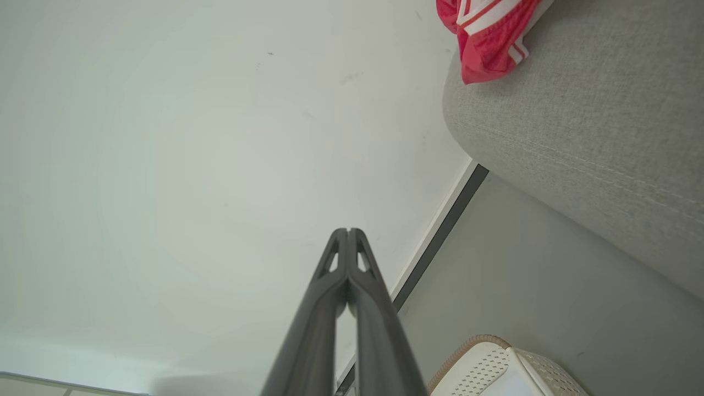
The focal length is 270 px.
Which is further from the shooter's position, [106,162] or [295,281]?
[295,281]

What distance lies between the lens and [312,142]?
0.620m

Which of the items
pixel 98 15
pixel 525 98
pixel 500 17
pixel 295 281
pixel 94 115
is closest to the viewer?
pixel 500 17

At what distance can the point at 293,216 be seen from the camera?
2.295ft

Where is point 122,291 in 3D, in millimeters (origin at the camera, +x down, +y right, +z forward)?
(206, -648, 740)

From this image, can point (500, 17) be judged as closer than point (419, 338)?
Yes

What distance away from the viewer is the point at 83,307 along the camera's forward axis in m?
0.744

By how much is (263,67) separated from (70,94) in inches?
15.85

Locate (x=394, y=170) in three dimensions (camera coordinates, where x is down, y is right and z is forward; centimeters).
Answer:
(-12.5, 11.0, 67.4)

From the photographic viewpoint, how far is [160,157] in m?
0.596

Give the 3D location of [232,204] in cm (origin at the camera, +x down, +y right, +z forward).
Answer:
(-3.9, -29.3, 66.6)

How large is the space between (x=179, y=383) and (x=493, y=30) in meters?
1.277

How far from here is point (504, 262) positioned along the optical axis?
1.990 ft

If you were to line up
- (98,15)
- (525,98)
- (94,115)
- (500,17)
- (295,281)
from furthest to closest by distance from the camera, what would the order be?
(295,281) > (94,115) > (98,15) > (525,98) > (500,17)

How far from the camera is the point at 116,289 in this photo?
73.4cm

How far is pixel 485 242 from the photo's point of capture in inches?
26.44

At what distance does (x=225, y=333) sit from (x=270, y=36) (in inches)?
33.22

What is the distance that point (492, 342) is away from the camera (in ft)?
1.318

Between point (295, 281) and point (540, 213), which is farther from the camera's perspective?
point (295, 281)

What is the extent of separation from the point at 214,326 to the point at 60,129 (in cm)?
64.3

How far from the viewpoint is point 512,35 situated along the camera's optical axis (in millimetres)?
196

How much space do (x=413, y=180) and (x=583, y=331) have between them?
454mm

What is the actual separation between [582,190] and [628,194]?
3.6 cm
